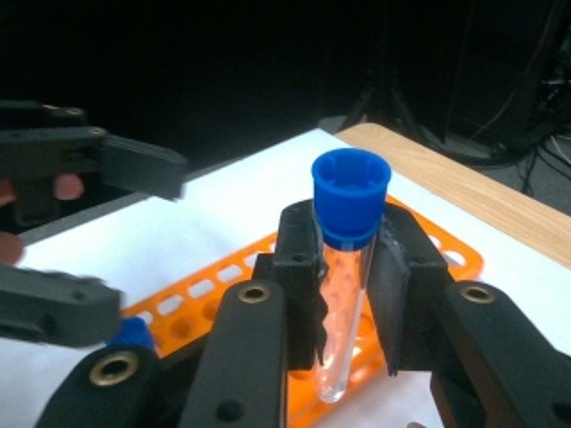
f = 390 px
From the look of it, the orange plastic rack seen at (177,311) is 10.1 in from the camera.
From the look of it, the blue cap seen at (350,172) is 2.9 in from the camera.
The breadth of the blue cap seen at (350,172) is about 0.5 in.
At its longest, the blue cap seen at (350,172) measures roughly 0.8 in.
The direct distance between the blue cap seen at (350,172) and the orange plastic rack seen at (177,311) works out to 8.6 in.
